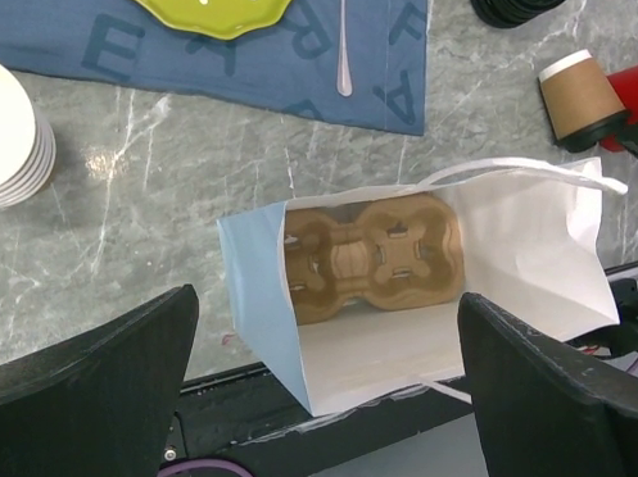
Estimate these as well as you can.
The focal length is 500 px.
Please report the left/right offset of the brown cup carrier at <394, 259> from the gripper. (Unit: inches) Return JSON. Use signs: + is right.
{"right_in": 2.0}
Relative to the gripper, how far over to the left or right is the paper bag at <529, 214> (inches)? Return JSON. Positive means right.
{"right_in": 5.5}
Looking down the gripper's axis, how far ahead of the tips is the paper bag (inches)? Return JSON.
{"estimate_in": 6.8}
